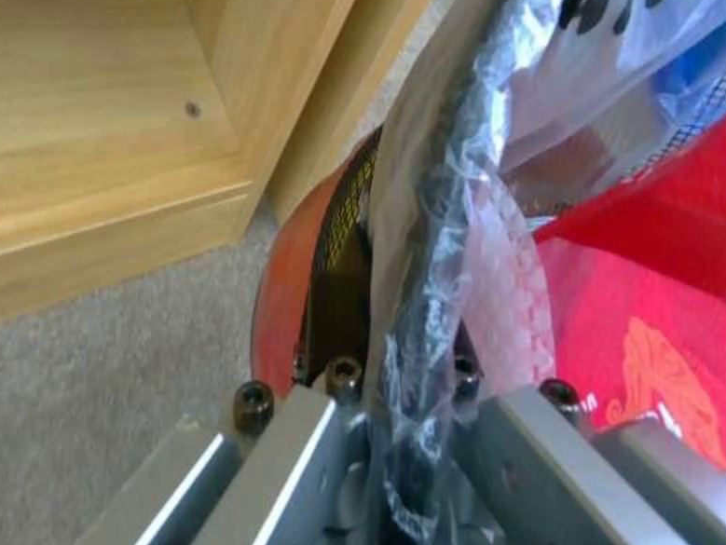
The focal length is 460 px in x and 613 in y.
distance from camera to the spot at pixel (x=286, y=17), in mm? Answer in JSON. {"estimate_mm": 340}
distance from camera to the spot at pixel (x=401, y=233), in mm? Answer in JSON. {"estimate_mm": 94}
distance from camera to the spot at pixel (x=440, y=438), in mm? Answer in JSON. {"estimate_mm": 90}
